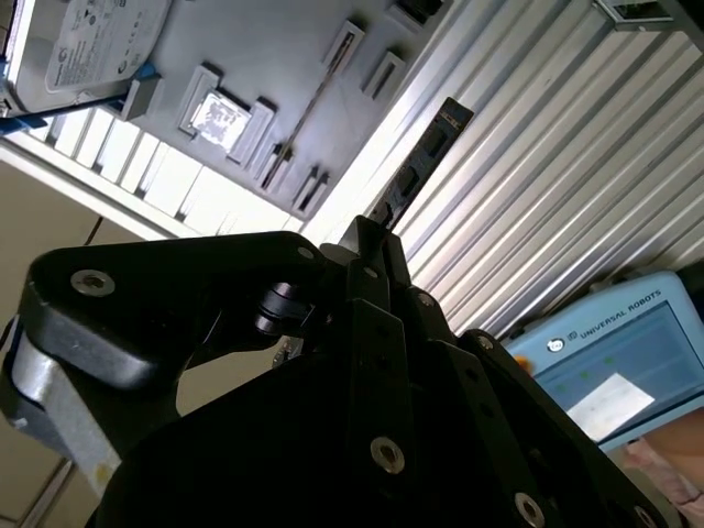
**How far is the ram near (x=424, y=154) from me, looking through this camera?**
Roughly 5.9 inches.

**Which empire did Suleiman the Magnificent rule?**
The Ottoman Empire

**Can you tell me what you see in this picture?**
My black gripper holds a thin dark strip with chips over a ribbed metal surface, with a grey slotted board at the top and a light blue Universal Robots screen on the right.

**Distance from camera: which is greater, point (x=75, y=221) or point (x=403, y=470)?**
Point (x=75, y=221).

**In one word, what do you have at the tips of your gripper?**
RAM

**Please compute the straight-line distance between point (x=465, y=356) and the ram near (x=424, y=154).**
Roughly 3.1 inches.

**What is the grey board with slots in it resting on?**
The grey board is on a ribbed metal table.

